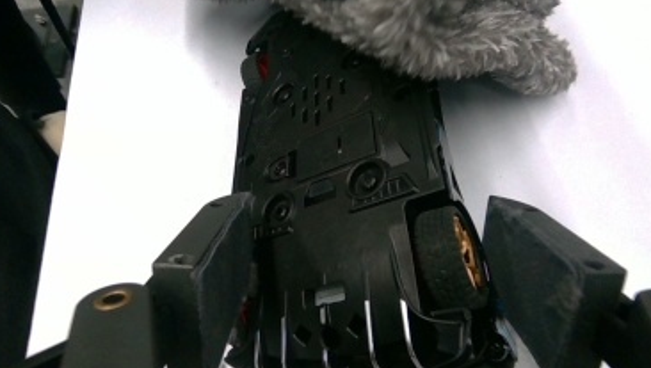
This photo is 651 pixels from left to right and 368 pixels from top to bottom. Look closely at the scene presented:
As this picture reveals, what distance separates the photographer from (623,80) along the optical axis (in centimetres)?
16.6

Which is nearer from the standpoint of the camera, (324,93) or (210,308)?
(210,308)

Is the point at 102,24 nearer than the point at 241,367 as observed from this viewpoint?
No

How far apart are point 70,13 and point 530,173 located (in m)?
1.493

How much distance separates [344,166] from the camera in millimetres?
95

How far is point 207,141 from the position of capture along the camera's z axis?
161 millimetres

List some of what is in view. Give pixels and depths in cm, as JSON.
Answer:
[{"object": "toy car", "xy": [344, 210], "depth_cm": 8.9}]

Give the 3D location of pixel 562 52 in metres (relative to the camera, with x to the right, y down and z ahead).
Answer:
(0.091, -0.050, 0.148)

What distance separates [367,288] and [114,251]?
4.12 inches

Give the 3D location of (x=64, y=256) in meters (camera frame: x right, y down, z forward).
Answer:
(-0.095, 0.027, 0.140)

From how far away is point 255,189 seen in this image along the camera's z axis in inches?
4.30

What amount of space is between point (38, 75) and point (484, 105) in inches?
17.73

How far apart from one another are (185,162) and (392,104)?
95 mm

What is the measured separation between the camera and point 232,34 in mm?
190

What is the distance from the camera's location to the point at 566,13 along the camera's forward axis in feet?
0.612

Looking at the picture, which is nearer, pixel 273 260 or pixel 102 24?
pixel 273 260

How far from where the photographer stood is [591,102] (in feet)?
0.529

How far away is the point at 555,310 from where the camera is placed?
2.59 inches
